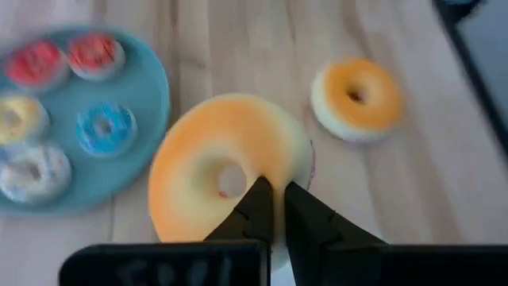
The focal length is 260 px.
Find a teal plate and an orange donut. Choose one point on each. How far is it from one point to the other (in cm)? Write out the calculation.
Teal plate: pixel (136, 88), depth ≈ 24.6 cm
Orange donut: pixel (355, 98), depth ≈ 23.0 cm
Difference in the image plane ≈ 20.4 cm
Depth difference = 24.6 - 23.0 = 1.6 cm
Total distance = √(difference in the image plane² + depth difference²) = √(20.4² + 1.6²) = 20.5 cm
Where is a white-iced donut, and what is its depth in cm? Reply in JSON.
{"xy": [36, 171], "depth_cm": 20.1}
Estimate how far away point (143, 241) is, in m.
0.203
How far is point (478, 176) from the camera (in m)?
0.230
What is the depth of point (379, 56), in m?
0.275
